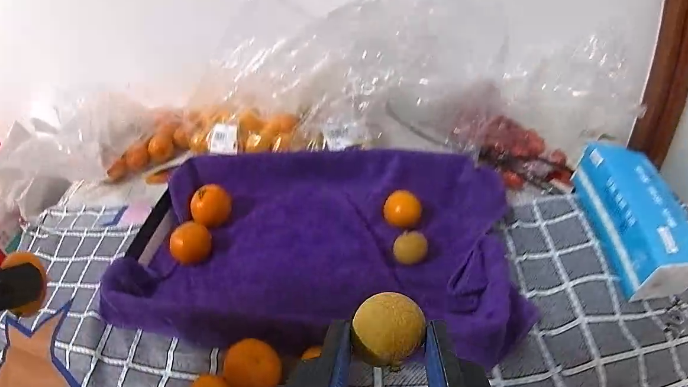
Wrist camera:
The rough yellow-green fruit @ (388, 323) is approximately 2.2 centimeters in width.
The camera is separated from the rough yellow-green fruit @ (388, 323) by 11.0 centimeters.
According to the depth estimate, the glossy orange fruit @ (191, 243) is 29.4 centimeters from the camera.
